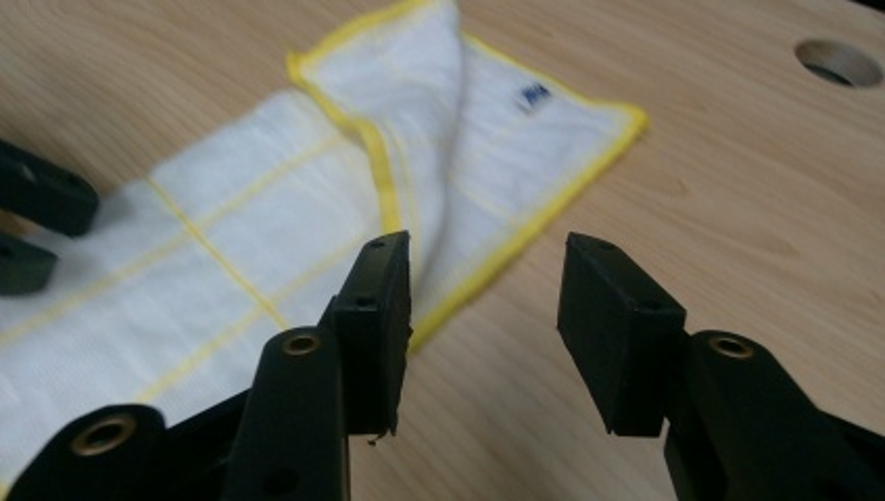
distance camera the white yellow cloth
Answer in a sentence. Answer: The range from the camera to the white yellow cloth is 0.19 m.
